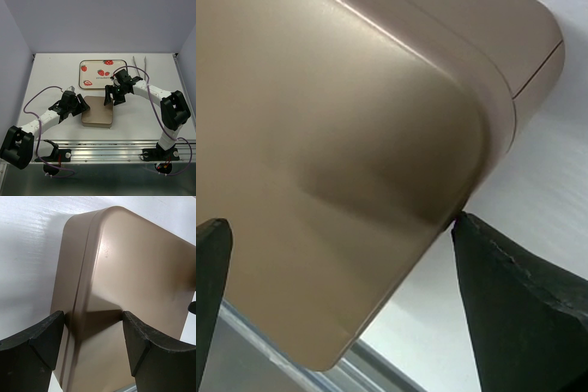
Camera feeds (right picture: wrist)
If the gripper were to line up with the closed gold metal tin at (285, 89), would it shift left or right?

left

With 0.054 metres more along my pointing direction, would I still be short of the closed gold metal tin at (285, 89)?

no

